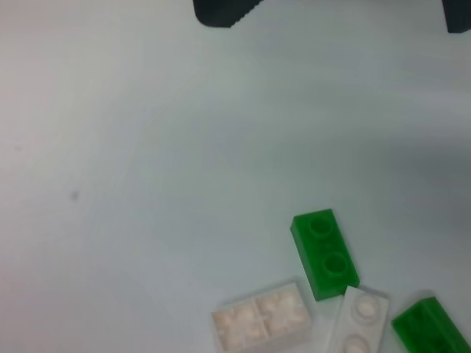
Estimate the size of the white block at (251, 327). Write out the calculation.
Actual size ≈ 3.4 cm
Edge pixels: (214, 341), (306, 308)
Apparent size = sqrt((306 - 214)^2 + (341 - 308)^2) = 98 px
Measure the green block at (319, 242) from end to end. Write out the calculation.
Actual size ≈ 3.2 cm
Edge pixels: (309, 213), (339, 295)
Apparent size = sqrt((339 - 309)^2 + (295 - 213)^2) = 87 px
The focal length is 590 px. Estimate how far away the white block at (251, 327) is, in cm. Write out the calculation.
Distance = focal length * actual size / apparent size = 590 * 3.4 / 98 = 20.5 cm
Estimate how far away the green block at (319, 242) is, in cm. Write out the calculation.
Distance = focal length * actual size / apparent size = 590 * 3.2 / 87 = 21.7 cm
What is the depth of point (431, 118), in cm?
26.0
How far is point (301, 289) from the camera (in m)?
0.216
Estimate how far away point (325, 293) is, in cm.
20.9
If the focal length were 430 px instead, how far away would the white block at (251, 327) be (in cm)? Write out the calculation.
Distance = focal length * actual size / apparent size = 430 * 3.4 / 98 = 14.9 cm
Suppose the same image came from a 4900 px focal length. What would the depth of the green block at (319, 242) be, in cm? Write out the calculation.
Distance = focal length * actual size / apparent size = 4900 * 3.2 / 87 = 180.2 cm
